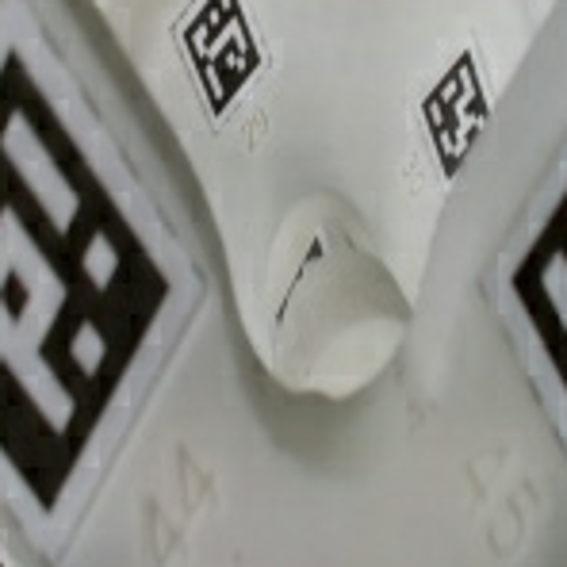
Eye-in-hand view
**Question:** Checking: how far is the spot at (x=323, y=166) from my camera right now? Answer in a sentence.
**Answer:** The spot at (x=323, y=166) sits about 224 mm away.

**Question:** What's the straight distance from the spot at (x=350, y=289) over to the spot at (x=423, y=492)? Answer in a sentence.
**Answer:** I'd say 87 mm.

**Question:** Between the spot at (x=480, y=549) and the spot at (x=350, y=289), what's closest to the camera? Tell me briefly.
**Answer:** the spot at (x=480, y=549)

